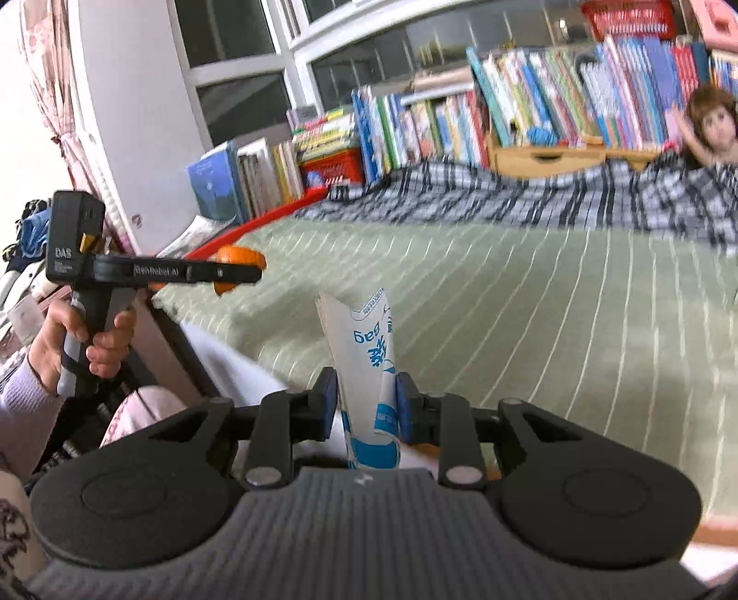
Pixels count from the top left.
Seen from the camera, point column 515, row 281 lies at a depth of 34.4 cm.
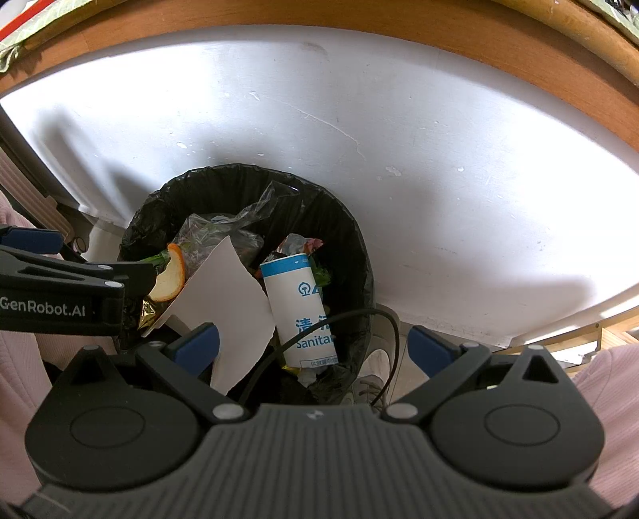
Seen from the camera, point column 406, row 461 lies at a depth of 4.1 cm.
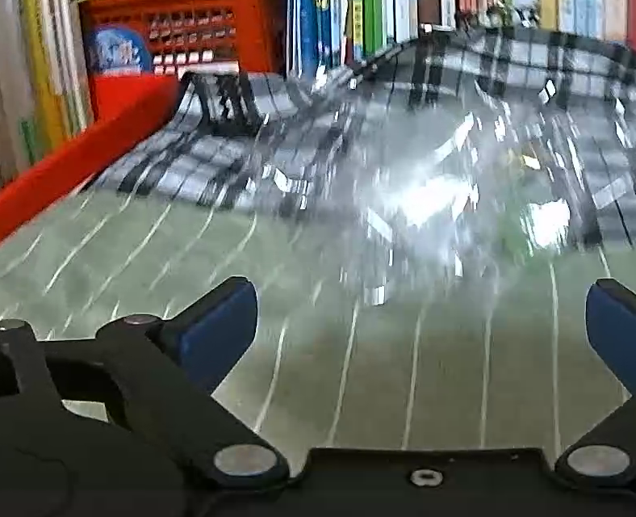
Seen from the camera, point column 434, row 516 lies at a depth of 5.7 cm.
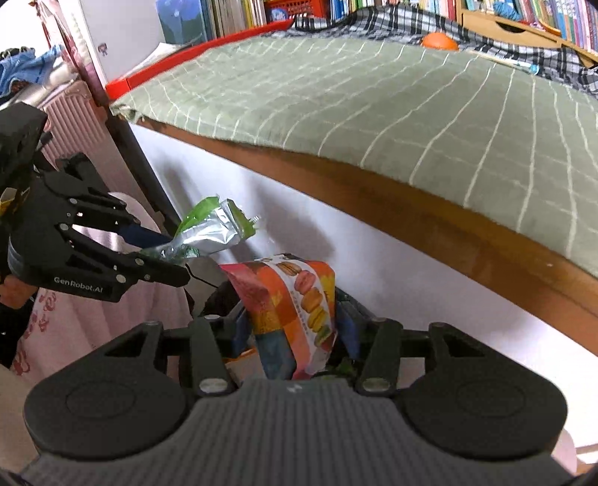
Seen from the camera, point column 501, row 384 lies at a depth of 4.6 cm.
